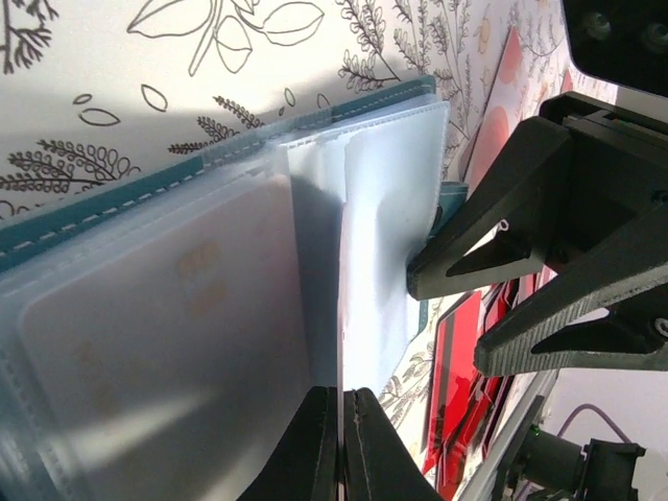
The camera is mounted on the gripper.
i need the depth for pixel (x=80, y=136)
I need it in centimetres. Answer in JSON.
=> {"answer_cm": 6.7}
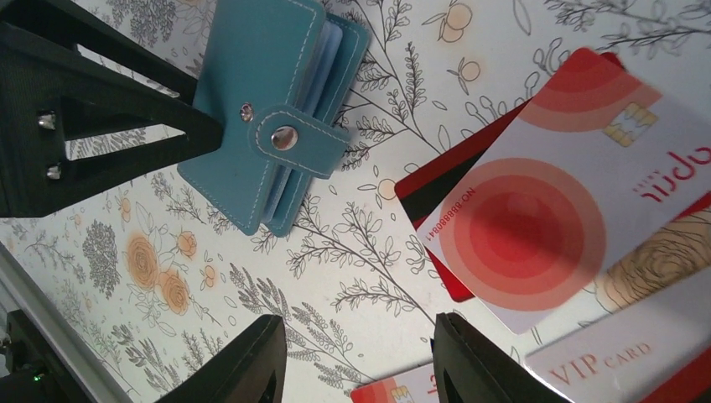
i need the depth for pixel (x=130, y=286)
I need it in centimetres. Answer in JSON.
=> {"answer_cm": 26.8}
